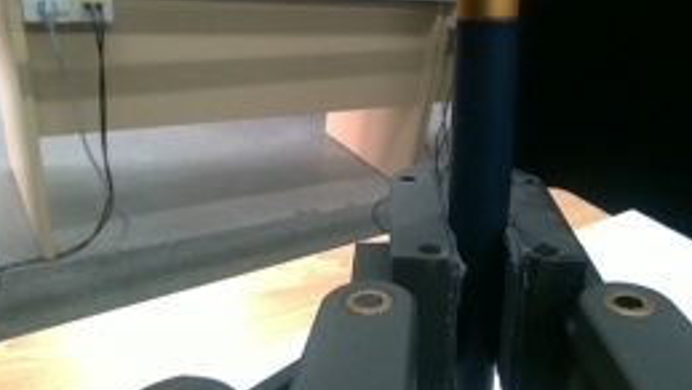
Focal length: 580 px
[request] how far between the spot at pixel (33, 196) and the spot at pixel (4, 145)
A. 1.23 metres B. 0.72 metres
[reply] B.
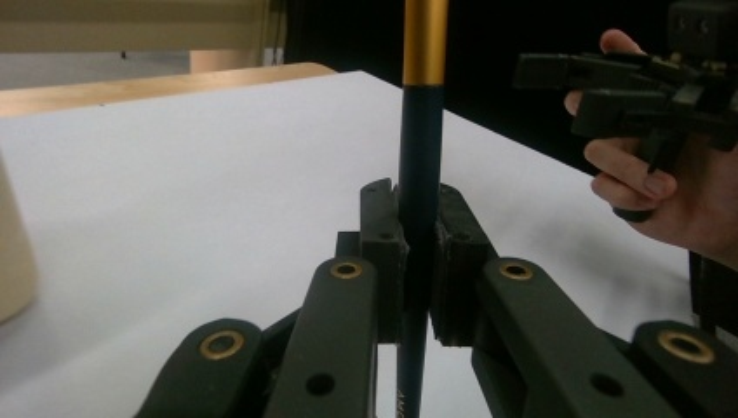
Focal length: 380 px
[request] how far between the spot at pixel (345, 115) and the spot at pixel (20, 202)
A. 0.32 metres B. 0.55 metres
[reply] A.
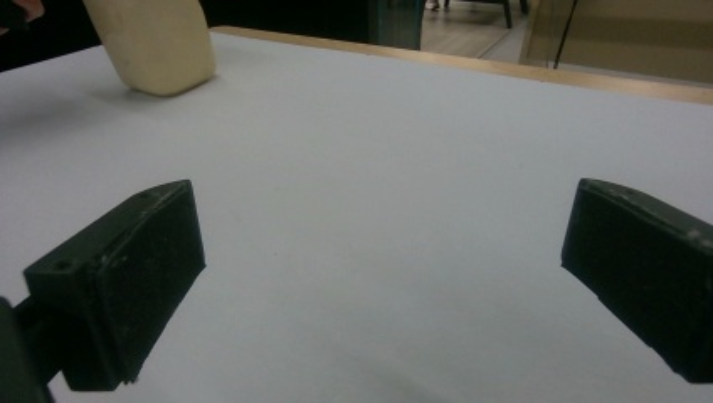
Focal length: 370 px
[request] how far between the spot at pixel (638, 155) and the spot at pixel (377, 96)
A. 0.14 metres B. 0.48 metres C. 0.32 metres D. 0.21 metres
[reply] D.
